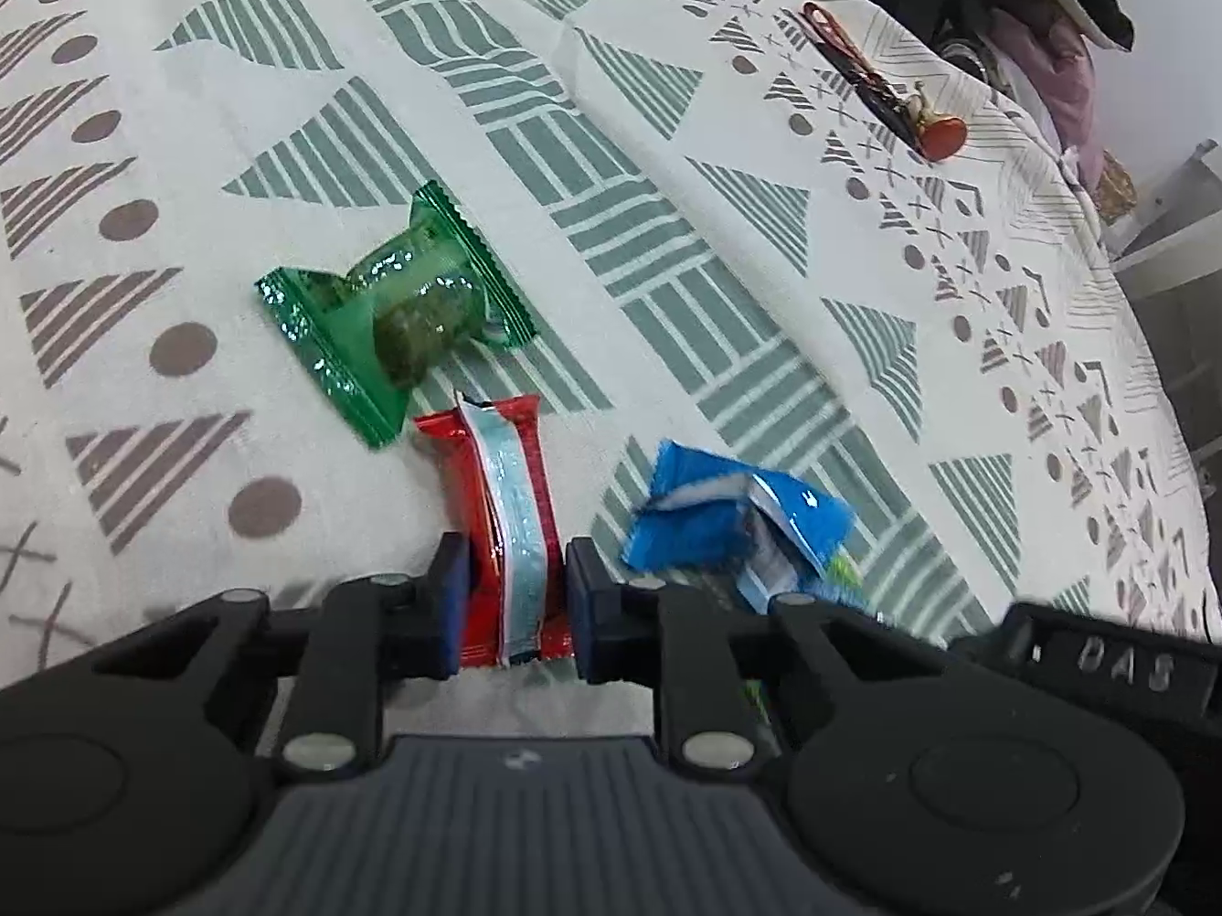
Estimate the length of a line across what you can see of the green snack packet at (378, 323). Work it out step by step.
Physical span ≈ 5.8 cm
Edges: (309, 371), (488, 248)
Apparent span = sqrt((488 - 309)^2 + (371 - 248)^2) = 217 px
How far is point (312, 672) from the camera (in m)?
0.07
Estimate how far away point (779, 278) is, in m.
0.25
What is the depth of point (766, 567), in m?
0.16
